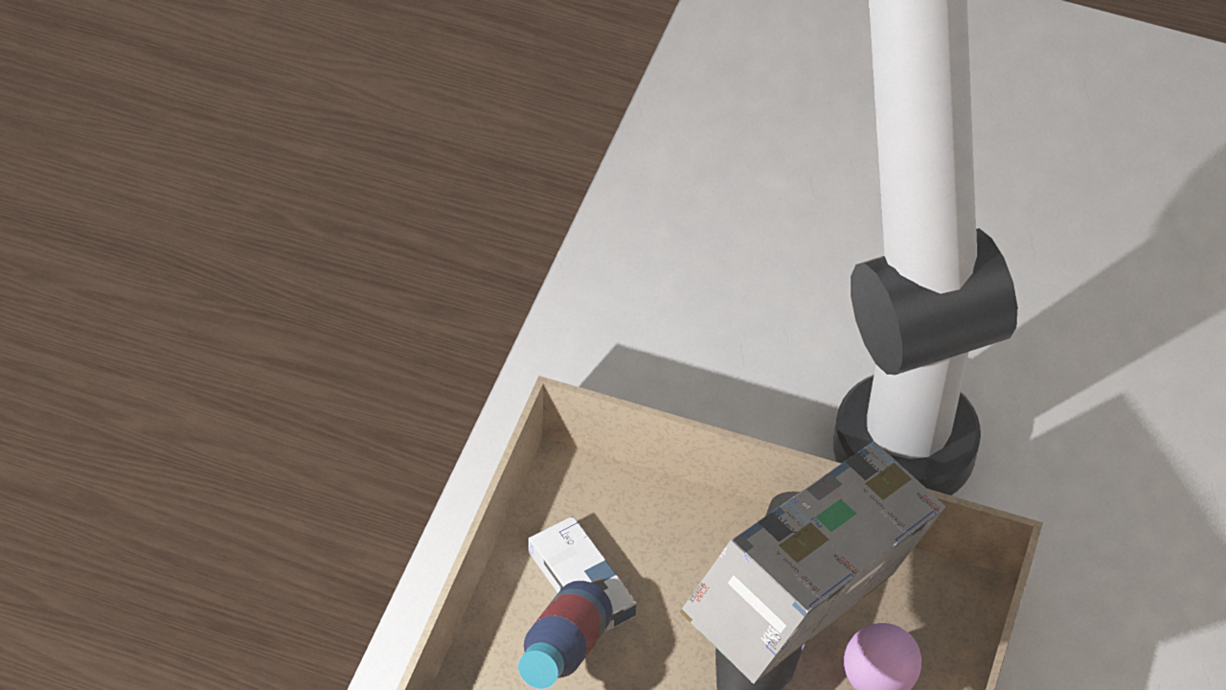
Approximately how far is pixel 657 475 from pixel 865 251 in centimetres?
29.4

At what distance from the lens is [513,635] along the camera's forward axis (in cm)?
197.2

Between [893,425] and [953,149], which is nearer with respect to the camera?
[953,149]

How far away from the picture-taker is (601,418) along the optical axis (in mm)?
2037

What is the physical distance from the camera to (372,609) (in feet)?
9.790

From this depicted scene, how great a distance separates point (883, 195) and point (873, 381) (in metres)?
0.203

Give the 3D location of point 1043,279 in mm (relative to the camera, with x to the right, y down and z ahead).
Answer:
(360, -55, 2200)

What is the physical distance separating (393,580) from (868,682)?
1.180 m

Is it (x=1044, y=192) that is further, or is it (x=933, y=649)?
(x=1044, y=192)

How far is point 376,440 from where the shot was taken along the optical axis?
3127 millimetres

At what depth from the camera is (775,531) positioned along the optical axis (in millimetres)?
1807

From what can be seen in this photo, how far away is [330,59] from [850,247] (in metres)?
1.442

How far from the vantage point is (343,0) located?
357.1 cm

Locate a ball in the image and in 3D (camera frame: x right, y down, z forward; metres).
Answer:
[882, 658], at (0.196, 0.228, 1.906)

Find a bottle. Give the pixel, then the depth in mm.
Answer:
(564,633), 1874 mm

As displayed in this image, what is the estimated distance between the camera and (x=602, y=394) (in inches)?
79.59

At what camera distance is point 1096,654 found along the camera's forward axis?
1.979 meters

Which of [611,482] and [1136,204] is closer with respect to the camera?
[611,482]

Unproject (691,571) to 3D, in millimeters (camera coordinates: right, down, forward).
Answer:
(60, 173, 2011)
